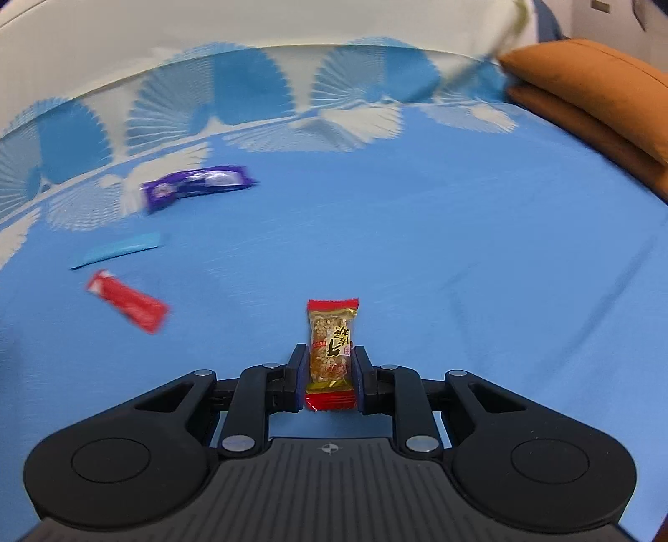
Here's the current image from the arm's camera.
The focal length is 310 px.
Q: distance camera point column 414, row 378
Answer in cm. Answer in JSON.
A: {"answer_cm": 8.8}
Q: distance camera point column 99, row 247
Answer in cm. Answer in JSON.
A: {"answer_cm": 24.1}
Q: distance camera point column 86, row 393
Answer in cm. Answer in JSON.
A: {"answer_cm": 14.1}
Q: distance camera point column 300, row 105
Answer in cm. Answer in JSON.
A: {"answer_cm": 44.8}
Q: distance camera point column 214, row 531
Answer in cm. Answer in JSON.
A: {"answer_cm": 3.3}
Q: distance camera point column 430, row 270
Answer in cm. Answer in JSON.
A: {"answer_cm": 20.5}
